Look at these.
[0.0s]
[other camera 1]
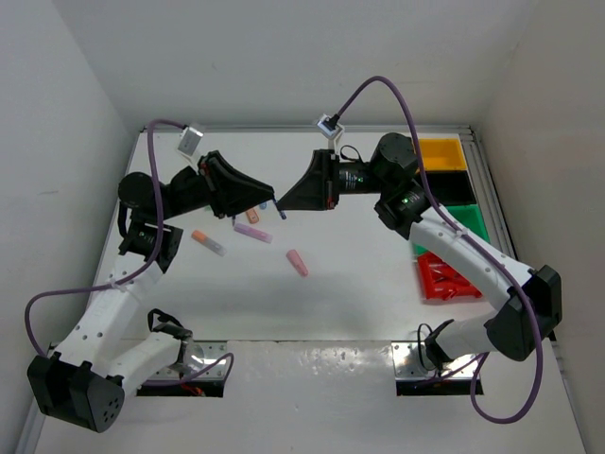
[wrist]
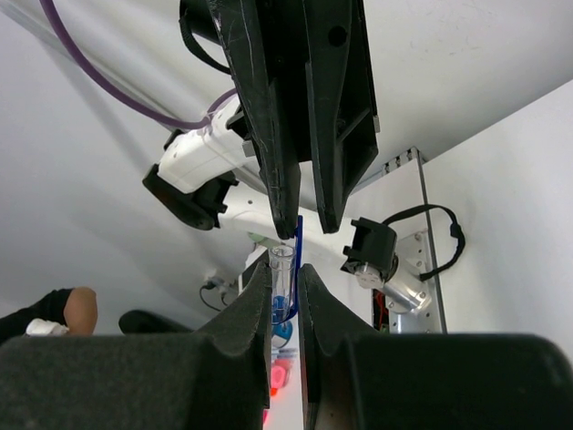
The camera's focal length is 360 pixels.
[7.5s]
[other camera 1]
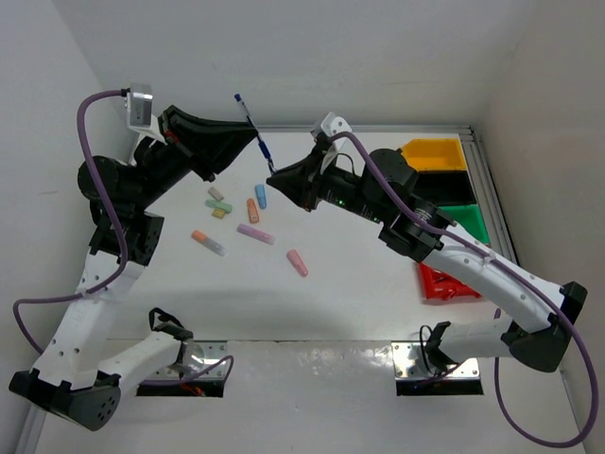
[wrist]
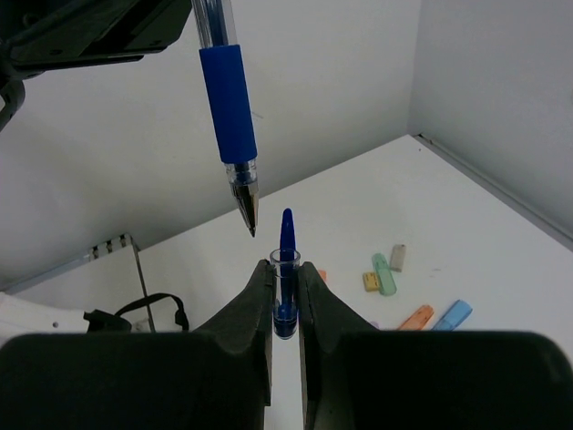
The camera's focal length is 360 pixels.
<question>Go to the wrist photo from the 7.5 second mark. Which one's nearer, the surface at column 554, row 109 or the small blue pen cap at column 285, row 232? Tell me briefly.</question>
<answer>Closer: the small blue pen cap at column 285, row 232</answer>
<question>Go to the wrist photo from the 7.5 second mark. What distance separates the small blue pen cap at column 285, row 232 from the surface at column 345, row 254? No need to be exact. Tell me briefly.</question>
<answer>Around 0.56 metres.</answer>
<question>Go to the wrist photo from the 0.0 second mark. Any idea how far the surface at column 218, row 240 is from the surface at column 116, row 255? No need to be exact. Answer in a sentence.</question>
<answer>I get 0.43 metres.</answer>
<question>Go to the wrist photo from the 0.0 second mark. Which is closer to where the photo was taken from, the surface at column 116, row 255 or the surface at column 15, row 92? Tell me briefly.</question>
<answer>Going with the surface at column 15, row 92.</answer>
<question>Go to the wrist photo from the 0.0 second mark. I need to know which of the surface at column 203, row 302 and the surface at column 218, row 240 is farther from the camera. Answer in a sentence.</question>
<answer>The surface at column 203, row 302 is the more distant one.</answer>
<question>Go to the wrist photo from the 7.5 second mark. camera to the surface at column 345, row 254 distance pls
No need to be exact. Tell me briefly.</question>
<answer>Around 0.67 metres.</answer>
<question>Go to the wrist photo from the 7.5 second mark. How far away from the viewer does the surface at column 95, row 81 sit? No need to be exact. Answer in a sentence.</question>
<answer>It's about 0.61 metres away.</answer>
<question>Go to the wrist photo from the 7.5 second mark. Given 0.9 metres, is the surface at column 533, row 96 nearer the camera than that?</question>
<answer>yes</answer>
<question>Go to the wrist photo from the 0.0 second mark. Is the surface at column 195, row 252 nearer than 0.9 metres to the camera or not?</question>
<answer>no</answer>
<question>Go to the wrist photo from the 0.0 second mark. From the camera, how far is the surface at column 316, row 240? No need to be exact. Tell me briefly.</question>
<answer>0.51 metres or so.</answer>
